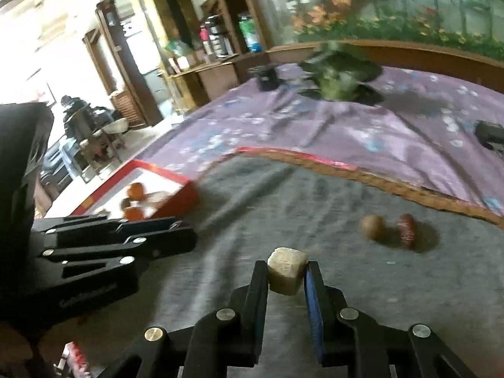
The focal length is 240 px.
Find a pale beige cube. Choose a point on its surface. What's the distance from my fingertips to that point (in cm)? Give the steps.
Where the fingertips would meet: pixel (283, 274), depth ≈ 12.9 cm
Pale beige cube: pixel (286, 270), depth ≈ 11.1 cm
Ahead = object depth - fingertip depth = 11.1 - 12.9 = -1.8 cm
Right of the fingertips ≈ 0.1 cm
Down from the fingertips ≈ -0.7 cm
Straight-line distance = √(ahead² + right² + down²) = √((-1.8)² + 0.1² + (-0.7)²) = 1.9 cm
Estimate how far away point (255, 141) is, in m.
0.36
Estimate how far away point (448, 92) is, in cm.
36.4
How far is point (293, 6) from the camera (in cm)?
104.6
